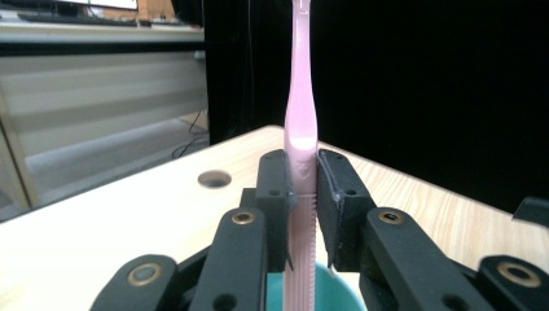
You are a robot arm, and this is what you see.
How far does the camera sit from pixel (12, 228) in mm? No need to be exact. Estimated at 290 millimetres.
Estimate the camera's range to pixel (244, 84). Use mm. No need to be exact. 1428 millimetres from the camera.
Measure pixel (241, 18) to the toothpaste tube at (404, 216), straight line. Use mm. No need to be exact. I can't tell, because I don't see any toothpaste tube.
